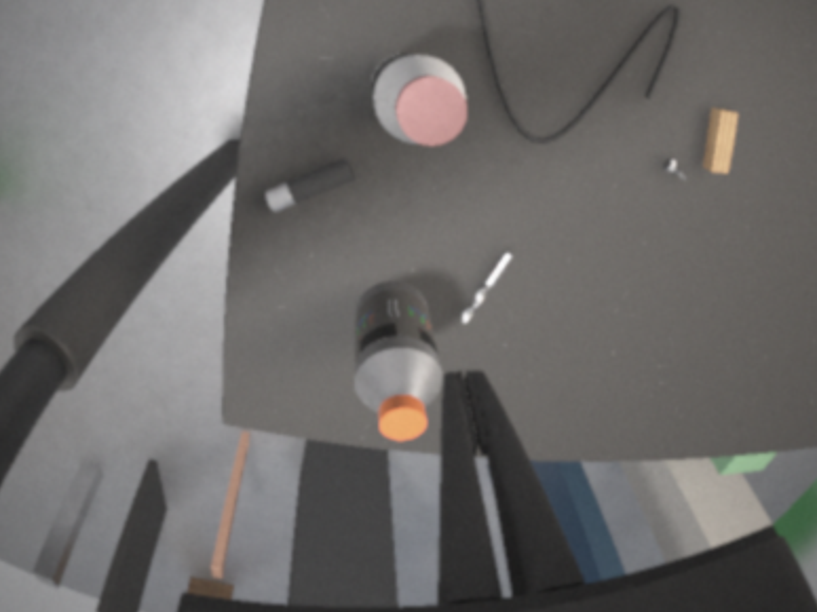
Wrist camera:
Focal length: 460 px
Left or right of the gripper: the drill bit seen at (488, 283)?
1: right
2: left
1

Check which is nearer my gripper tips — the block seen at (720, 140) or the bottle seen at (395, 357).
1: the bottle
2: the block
1

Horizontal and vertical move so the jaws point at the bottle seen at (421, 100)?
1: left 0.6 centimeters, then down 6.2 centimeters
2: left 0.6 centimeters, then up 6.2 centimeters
2

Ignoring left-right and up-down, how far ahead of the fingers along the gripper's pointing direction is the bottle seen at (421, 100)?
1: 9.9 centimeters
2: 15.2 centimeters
1

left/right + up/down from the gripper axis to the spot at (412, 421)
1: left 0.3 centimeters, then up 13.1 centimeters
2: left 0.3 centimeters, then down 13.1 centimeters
2

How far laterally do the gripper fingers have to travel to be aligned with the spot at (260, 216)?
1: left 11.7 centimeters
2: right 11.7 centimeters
1

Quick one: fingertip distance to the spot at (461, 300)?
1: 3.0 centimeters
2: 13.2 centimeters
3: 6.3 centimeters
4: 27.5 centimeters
4

